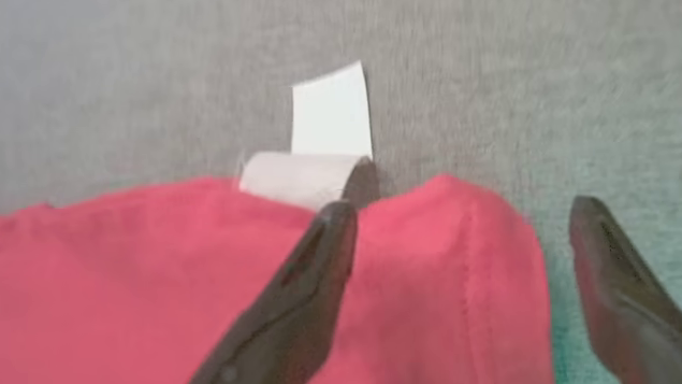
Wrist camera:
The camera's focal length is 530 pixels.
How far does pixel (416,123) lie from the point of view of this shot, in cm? 15.4 centimetres.
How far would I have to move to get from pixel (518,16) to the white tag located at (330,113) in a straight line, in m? 0.065 metres.
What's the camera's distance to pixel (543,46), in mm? 142 millimetres.
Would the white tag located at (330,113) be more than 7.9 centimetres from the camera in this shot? Yes.
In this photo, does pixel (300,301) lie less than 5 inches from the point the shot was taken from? Yes.
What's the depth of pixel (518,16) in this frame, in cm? 15.0 centimetres.
